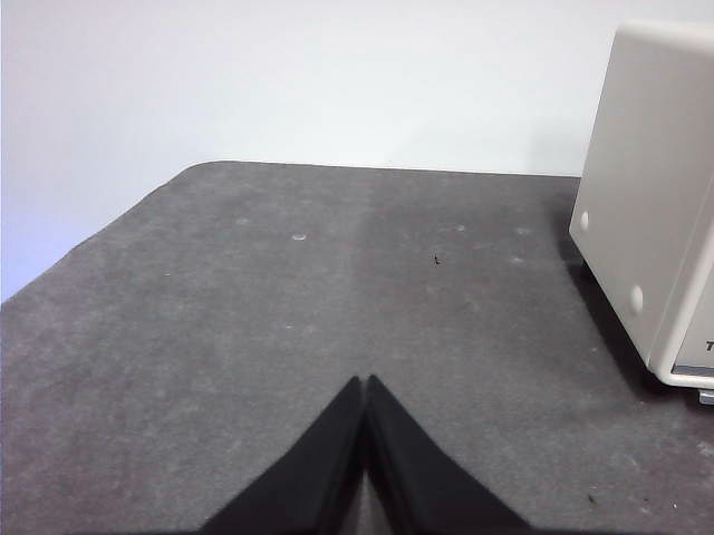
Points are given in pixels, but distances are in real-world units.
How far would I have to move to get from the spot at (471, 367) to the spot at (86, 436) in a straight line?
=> Approx. 24.0 centimetres.
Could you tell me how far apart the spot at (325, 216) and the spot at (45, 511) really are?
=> Approx. 39.4 centimetres.
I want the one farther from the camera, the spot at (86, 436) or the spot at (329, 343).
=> The spot at (329, 343).
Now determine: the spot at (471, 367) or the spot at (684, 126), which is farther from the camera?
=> The spot at (471, 367).
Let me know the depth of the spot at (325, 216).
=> Approx. 58.0 centimetres.
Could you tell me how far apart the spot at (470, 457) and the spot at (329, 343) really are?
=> Approx. 13.2 centimetres.
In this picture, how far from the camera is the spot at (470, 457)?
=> Approx. 28.1 centimetres.
